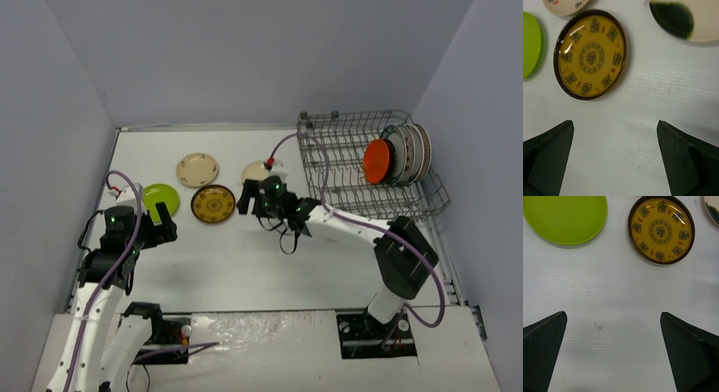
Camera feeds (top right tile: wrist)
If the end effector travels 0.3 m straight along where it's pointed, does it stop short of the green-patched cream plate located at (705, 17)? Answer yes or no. No.
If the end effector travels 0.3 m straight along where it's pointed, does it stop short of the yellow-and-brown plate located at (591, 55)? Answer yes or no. No.
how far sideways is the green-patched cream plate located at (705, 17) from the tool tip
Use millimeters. 113 mm to the right, approximately.
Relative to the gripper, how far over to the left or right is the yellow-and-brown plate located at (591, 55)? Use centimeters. Should be 4.1 cm to the left.
